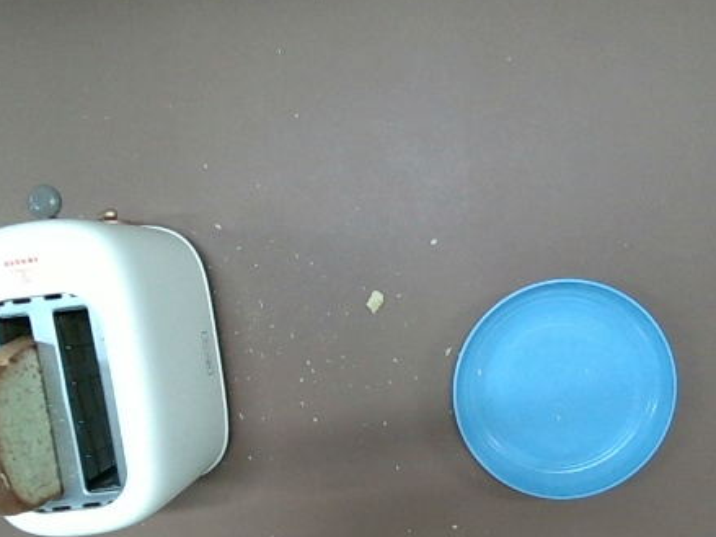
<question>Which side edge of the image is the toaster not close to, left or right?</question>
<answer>Right</answer>
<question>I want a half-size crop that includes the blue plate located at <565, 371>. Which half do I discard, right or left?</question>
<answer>Left</answer>
